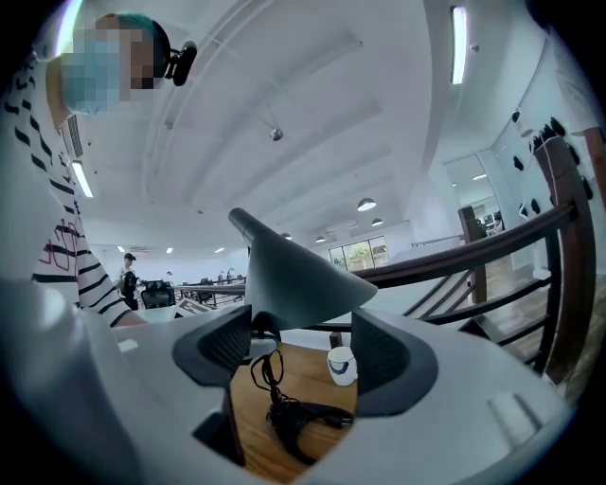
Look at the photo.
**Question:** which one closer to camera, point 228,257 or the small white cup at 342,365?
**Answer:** the small white cup at 342,365

